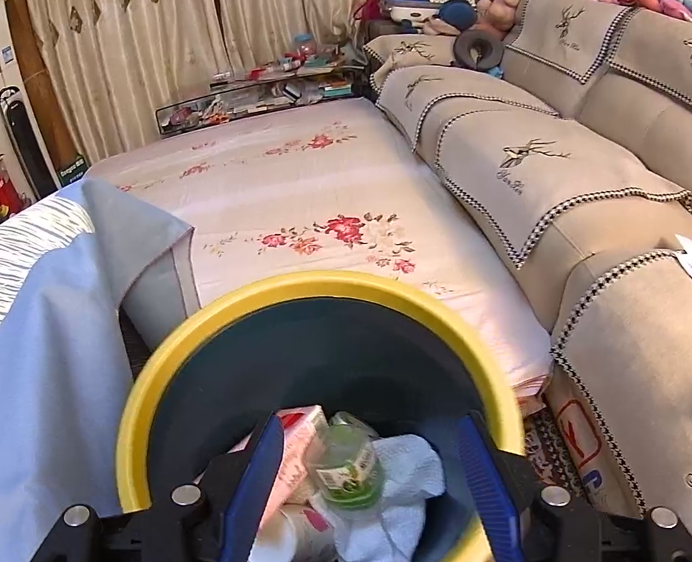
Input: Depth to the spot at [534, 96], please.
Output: Roughly 1.365 metres
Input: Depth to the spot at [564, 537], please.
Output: Roughly 0.054 metres
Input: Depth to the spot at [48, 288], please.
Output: Roughly 0.234 metres
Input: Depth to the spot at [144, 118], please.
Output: Roughly 2.243 metres
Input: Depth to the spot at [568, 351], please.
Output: Roughly 0.626 metres
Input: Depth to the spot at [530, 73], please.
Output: Roughly 1.374 metres
